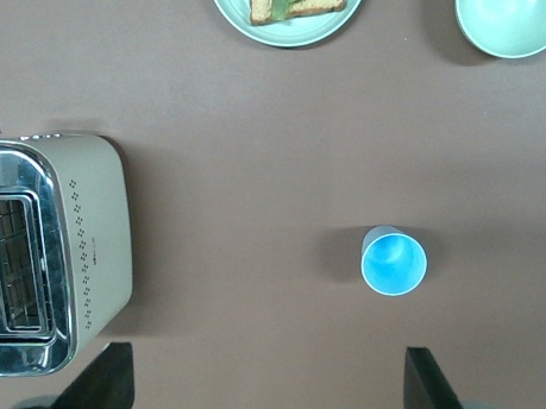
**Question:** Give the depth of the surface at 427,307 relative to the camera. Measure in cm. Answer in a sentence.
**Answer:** I'd say 63.2cm.

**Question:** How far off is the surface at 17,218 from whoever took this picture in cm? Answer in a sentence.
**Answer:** Its depth is about 50.2cm.

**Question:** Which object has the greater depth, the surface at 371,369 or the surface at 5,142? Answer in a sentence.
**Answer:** The surface at 371,369 is the more distant one.

